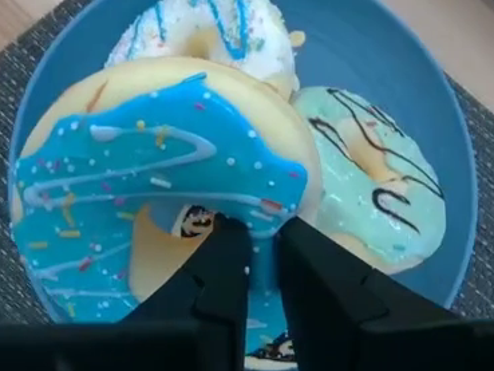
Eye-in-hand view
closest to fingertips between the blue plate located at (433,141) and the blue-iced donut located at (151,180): The blue-iced donut
